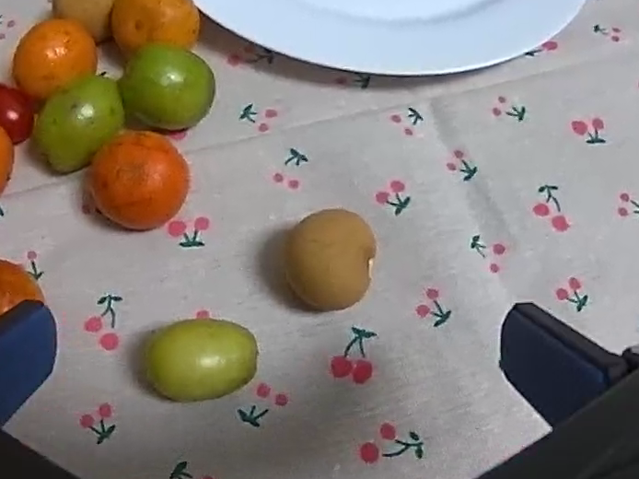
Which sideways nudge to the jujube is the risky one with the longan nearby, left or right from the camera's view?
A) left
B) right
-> B
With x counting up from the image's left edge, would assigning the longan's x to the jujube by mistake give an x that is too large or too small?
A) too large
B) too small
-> A
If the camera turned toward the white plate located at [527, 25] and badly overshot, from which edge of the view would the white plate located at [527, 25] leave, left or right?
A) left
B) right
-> A
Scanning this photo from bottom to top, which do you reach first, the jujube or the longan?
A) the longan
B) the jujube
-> B
